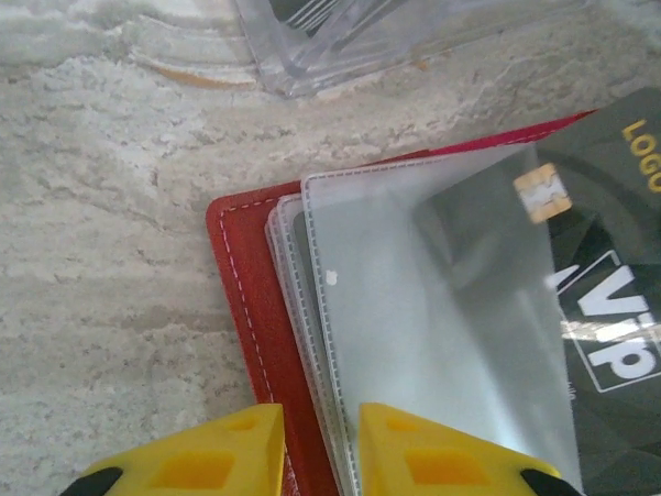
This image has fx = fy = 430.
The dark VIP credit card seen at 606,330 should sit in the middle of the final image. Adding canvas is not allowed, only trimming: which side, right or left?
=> left
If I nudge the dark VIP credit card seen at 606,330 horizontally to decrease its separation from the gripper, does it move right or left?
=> left
